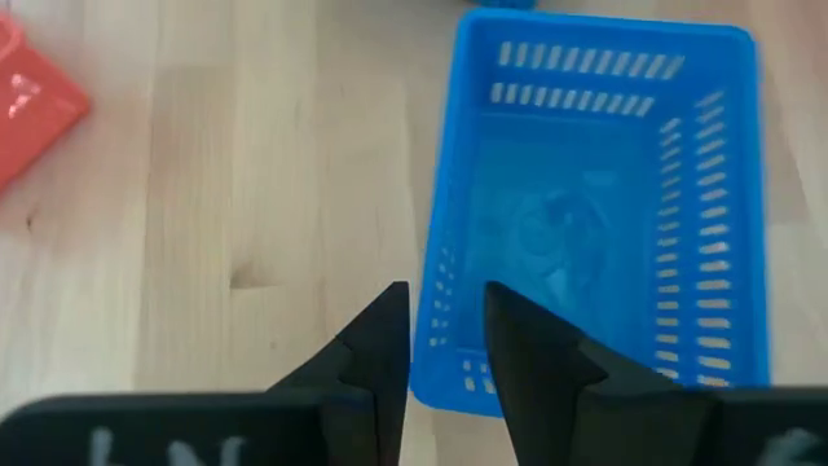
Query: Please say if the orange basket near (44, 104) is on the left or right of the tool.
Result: left
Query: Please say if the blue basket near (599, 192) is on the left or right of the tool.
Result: right
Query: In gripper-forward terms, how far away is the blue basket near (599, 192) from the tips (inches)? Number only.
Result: 3.9
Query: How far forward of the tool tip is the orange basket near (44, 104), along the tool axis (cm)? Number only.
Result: 12.0
